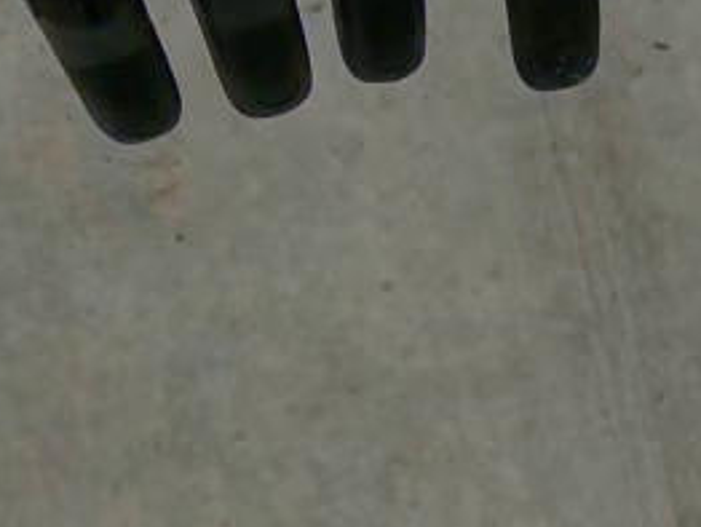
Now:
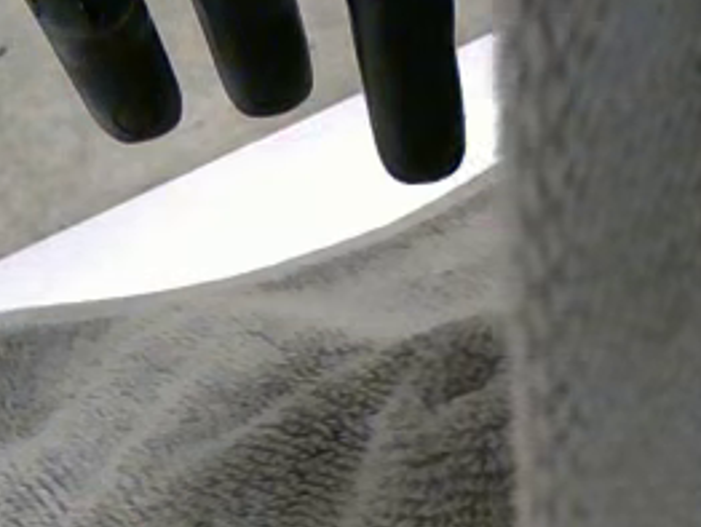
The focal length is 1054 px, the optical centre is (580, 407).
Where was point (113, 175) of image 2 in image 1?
out of view
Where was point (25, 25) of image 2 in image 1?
out of view
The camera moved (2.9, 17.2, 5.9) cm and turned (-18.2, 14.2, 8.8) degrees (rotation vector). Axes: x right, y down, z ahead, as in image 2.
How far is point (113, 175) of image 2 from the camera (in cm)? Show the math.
Same point in image 1: out of view, so can't triangulate
Estimated depth ≈ 61.6 cm
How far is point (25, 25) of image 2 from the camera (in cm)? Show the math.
Same point in image 1: out of view, so can't triangulate
Estimated depth ≈ 57.0 cm
